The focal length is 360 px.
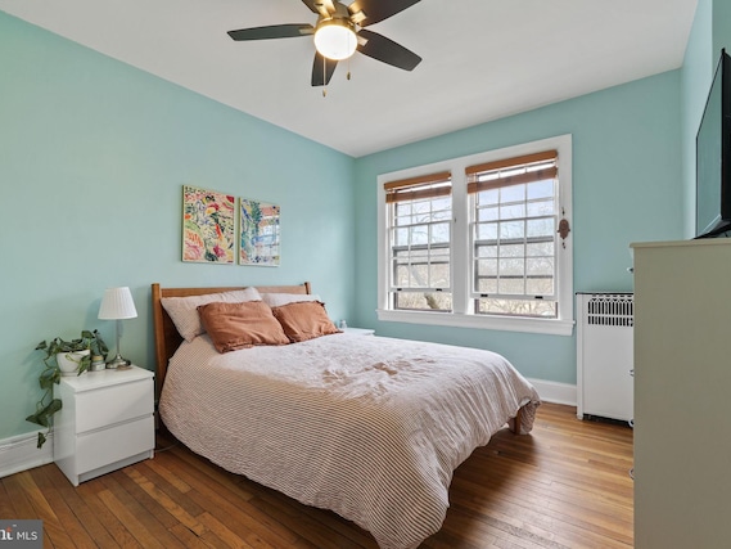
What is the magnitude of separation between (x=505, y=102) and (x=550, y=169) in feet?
2.42

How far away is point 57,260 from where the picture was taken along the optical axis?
2.35 metres

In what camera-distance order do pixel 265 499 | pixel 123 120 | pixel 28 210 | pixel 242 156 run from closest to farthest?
1. pixel 265 499
2. pixel 28 210
3. pixel 123 120
4. pixel 242 156

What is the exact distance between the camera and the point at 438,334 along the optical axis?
401cm

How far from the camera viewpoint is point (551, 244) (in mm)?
3358

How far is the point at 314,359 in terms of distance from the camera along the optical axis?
7.89ft

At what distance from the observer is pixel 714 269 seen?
1.01 meters

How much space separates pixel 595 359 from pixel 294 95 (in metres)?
3.36

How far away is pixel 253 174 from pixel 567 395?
142 inches

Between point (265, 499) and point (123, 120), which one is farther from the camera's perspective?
point (123, 120)

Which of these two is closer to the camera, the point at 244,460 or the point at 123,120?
the point at 244,460

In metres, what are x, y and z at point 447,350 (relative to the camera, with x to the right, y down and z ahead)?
(0.60, 0.55, 2.60)

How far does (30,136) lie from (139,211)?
73 cm

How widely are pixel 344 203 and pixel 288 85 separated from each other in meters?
1.82

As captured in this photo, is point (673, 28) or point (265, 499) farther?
point (673, 28)

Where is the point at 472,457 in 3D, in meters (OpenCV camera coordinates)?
(0.70, 1.19, 2.35)

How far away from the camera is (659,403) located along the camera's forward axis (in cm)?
107

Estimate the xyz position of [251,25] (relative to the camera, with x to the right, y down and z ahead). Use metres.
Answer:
(-0.72, -1.57, 2.26)

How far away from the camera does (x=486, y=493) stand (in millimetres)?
1938

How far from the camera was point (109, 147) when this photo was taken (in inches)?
102

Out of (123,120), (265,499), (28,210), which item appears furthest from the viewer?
(123,120)

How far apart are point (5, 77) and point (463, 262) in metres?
3.79

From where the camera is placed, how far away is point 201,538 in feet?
5.25
